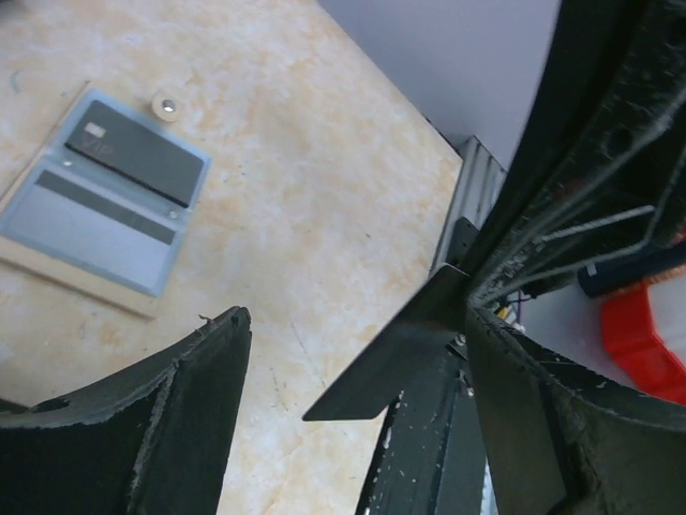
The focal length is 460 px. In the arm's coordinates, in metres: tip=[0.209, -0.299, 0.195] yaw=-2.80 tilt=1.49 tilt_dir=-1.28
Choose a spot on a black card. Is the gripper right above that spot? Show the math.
Black card: at (135, 156)
Going straight down, the gripper lands at: (172, 434)
Error right in the image ~ -0.071 m
Error up in the image ~ 0.175 m
Image right, in the arm's axes = (cos(yaw), sin(yaw)) = (cos(-2.80), sin(-2.80)) = (-0.942, -0.335)
Image up, in the arm's axes = (-sin(yaw), cos(yaw)) = (0.335, -0.942)
Move = error right * image right + error up * image up = -0.071 * (-0.942, -0.335) + 0.175 * (0.335, -0.942) = (0.126, -0.141) m
Goal = tip + move = (0.209, -0.299) + (0.126, -0.141) = (0.335, -0.440) m
Length of the move = sqrt(0.126**2 + (-0.141)**2) = 0.189 m
Lined up (within 0.02 m)? 0.189 >= 0.02, so no
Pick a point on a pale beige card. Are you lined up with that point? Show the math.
Pale beige card: at (55, 265)
Going straight down, the gripper lands at: (172, 434)
Error right in the image ~ -0.090 m
Error up in the image ~ 0.079 m
Image right, in the arm's axes = (cos(yaw), sin(yaw)) = (cos(-2.80), sin(-2.80)) = (-0.942, -0.335)
Image up, in the arm's axes = (-sin(yaw), cos(yaw)) = (0.335, -0.942)
Move = error right * image right + error up * image up = -0.090 * (-0.942, -0.335) + 0.079 * (0.335, -0.942) = (0.111, -0.044) m
Goal = tip + move = (0.209, -0.299) + (0.111, -0.044) = (0.320, -0.343) m
Length of the move = sqrt(0.111**2 + (-0.044)**2) = 0.119 m
Lined up (within 0.02 m)? 0.119 >= 0.02, so no
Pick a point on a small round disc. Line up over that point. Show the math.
Small round disc: at (169, 104)
Going straight down, the gripper lands at: (172, 434)
Error right in the image ~ -0.063 m
Error up in the image ~ 0.235 m
Image right, in the arm's axes = (cos(yaw), sin(yaw)) = (cos(-2.80), sin(-2.80)) = (-0.942, -0.335)
Image up, in the arm's axes = (-sin(yaw), cos(yaw)) = (0.335, -0.942)
Move = error right * image right + error up * image up = -0.063 * (-0.942, -0.335) + 0.235 * (0.335, -0.942) = (0.138, -0.200) m
Goal = tip + move = (0.209, -0.299) + (0.138, -0.200) = (0.347, -0.499) m
Length of the move = sqrt(0.138**2 + (-0.200)**2) = 0.243 m
Lined up before moving (within 0.02 m)? 0.243 >= 0.02, so no
